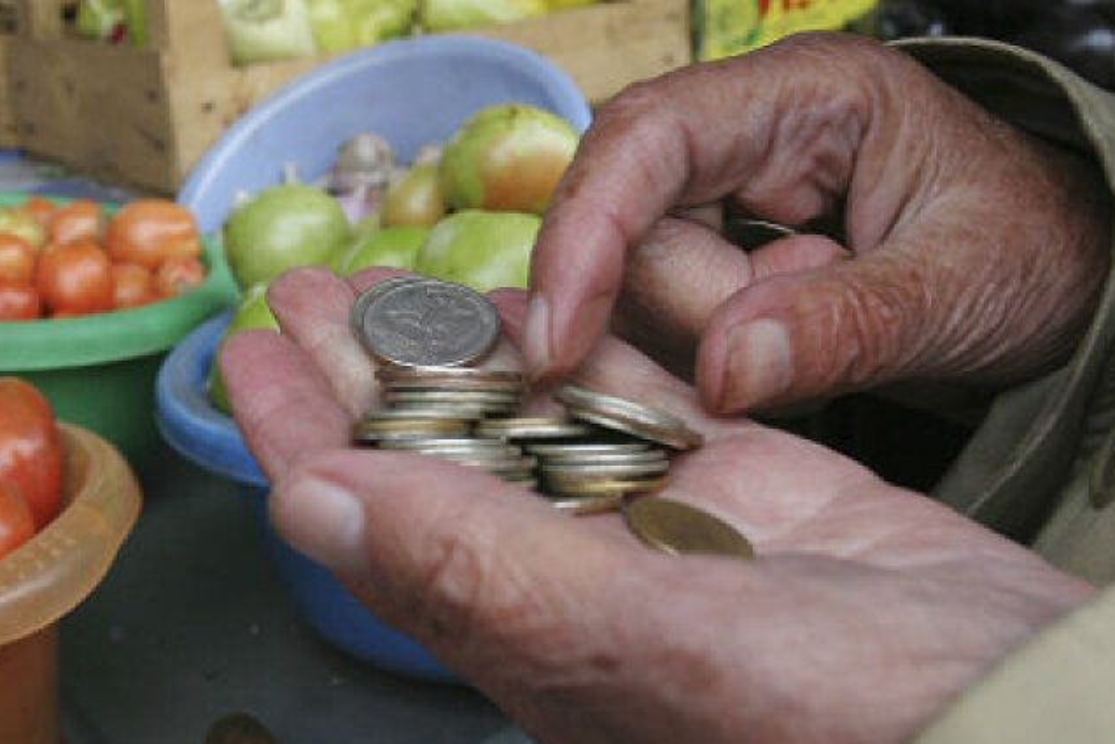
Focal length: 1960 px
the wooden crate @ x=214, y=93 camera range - 124.7 centimeters
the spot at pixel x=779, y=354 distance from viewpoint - 71.4 centimeters
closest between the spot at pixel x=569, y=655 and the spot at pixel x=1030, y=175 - the spot at pixel x=569, y=655
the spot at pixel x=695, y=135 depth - 78.1 centimeters
